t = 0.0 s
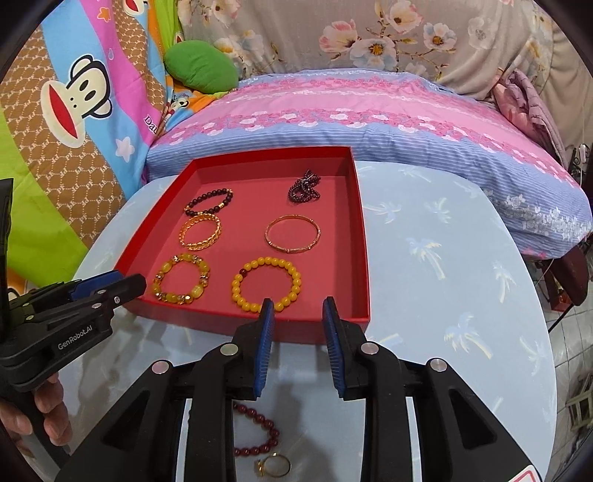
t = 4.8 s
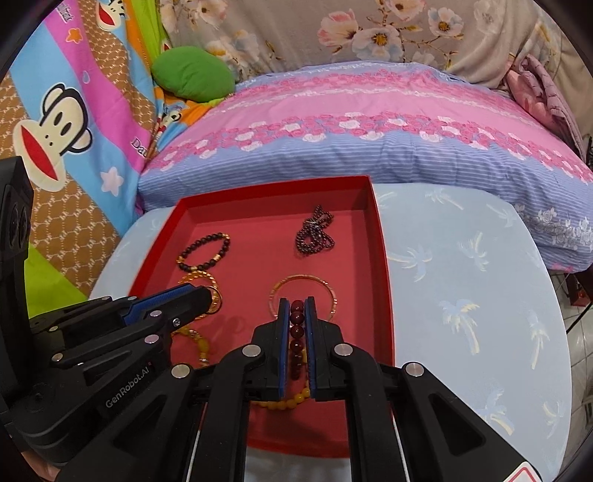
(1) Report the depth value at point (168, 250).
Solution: 25 centimeters
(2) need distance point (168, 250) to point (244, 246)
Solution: 10 centimeters
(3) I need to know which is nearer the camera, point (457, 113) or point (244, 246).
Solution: Point (244, 246)
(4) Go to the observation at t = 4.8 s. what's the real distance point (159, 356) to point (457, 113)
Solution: 62 centimeters
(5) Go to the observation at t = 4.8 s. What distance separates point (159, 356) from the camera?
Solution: 7 centimeters
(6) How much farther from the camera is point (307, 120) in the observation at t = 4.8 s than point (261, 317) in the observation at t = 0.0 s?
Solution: 29 centimeters
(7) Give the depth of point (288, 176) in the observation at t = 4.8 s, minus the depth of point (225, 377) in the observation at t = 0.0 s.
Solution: 27 centimeters
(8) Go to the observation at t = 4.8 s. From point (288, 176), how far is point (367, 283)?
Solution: 22 centimeters
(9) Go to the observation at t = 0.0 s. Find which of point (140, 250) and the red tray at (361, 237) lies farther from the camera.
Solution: Point (140, 250)
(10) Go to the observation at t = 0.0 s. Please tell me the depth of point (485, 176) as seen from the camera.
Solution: 31 centimeters
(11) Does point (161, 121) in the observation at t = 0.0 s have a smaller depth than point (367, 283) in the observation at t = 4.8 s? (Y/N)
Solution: N
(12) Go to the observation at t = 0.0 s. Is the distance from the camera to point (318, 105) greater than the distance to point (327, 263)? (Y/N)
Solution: Y
